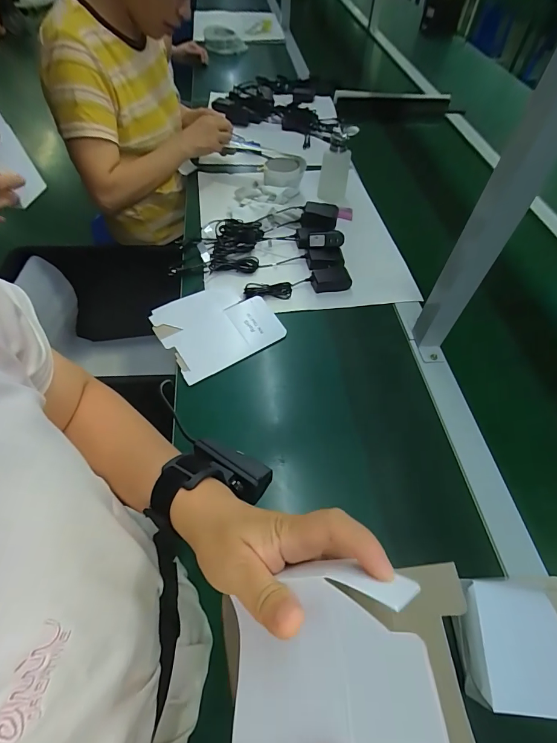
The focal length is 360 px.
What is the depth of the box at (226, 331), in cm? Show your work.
Opposite edges: (164, 348), (263, 299)
Actual size ≈ 19.1 cm
Size in the image = √((263 - 164)² + (348 - 299)²) = 110 px
Distance = focal length × actual size / size in the image = 360 × 19.1 / 110 = 62.5 cm
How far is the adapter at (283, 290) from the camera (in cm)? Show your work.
Opposite edges: (243, 293), (350, 277)
Actual size ≈ 20.8 cm
Size in the image = √((350 - 243)² + (293 - 277)²) = 108 px
Distance = focal length × actual size / size in the image = 360 × 20.8 / 108 = 69.3 cm
